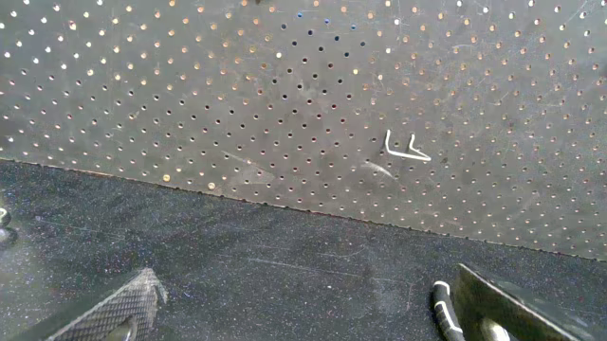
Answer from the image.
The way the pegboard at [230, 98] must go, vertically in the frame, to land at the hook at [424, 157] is down.
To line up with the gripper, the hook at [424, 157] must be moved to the left in this image.
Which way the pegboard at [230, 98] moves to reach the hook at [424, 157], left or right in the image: right.
